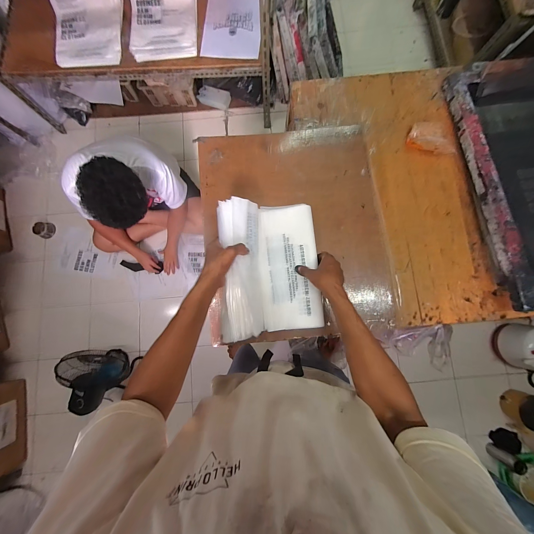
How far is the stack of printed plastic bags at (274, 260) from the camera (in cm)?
53.9
